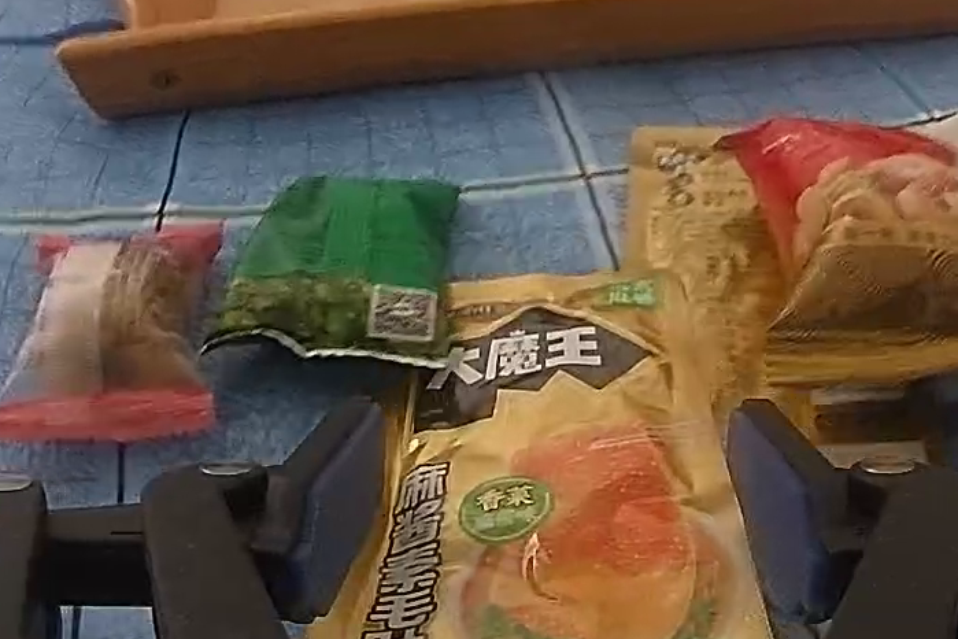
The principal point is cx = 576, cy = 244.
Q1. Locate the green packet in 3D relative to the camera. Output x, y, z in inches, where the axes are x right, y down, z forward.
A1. (-1.8, 0.8, 8.4)

